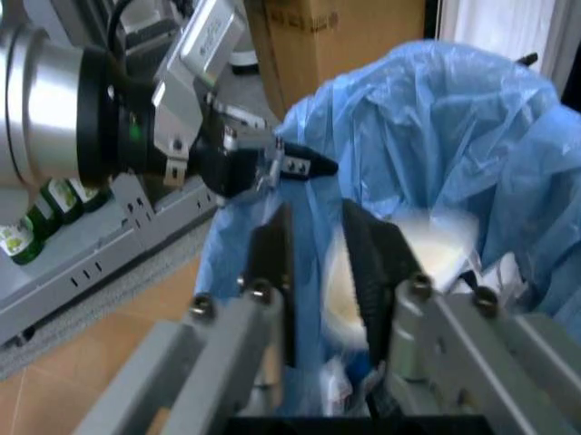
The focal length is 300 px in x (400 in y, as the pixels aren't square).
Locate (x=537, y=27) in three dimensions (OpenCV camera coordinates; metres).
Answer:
(0.512, -0.293, 0.591)

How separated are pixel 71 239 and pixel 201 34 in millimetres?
794

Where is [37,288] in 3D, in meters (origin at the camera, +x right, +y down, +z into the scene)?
(-0.589, 0.125, 0.681)

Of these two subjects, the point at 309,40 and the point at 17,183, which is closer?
the point at 17,183

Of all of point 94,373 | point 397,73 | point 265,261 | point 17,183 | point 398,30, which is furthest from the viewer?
point 398,30

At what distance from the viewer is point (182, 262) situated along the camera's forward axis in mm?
776

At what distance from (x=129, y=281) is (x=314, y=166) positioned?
0.709 meters

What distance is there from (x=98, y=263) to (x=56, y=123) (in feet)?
2.236

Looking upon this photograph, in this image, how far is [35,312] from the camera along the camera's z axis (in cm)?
68.7

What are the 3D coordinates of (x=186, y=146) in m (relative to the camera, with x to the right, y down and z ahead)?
(-0.062, -0.033, 0.179)

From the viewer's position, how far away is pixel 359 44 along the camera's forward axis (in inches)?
29.12

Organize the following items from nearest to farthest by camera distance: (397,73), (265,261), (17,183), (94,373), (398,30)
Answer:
(265,261)
(17,183)
(397,73)
(94,373)
(398,30)

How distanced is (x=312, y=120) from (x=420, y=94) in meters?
0.079

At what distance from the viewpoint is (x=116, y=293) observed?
75.6cm

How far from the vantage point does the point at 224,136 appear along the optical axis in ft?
0.580

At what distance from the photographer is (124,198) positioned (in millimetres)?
706

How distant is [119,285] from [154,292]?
11.7cm

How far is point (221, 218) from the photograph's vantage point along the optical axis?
0.696 feet

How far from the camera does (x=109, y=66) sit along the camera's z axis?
167 millimetres

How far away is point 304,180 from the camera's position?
0.245 meters

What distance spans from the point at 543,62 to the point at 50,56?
3.020 ft

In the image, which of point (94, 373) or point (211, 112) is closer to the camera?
point (211, 112)

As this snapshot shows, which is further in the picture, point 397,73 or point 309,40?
point 309,40
